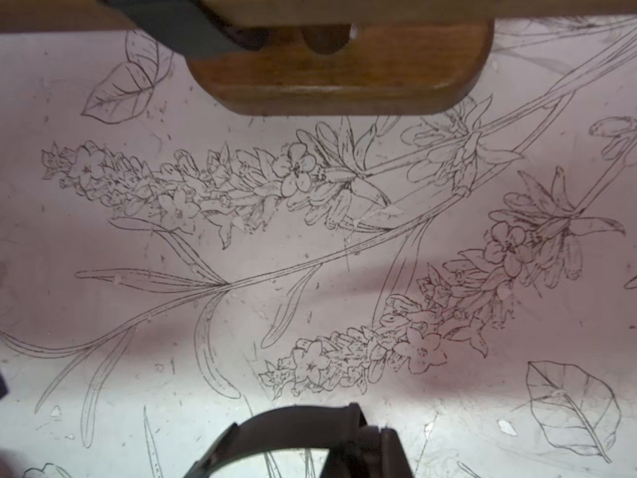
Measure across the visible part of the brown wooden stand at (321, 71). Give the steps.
True size ≈ 11.8 cm
Opposite edges: (192, 75), (482, 67)
Size in the image = √((482 - 192)² + (75 - 67)²) = 290 px
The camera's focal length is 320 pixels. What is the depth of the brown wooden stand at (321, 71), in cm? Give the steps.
Depth = focal length × true size / size in the image = 320 × 11.8 / 290 = 13.0 cm
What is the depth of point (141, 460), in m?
0.164
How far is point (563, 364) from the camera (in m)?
0.139
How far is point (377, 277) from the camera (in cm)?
14.8
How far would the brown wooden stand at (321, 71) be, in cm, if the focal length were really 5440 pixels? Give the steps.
Depth = focal length × true size / size in the image = 5440 × 11.8 / 290 = 221.4 cm
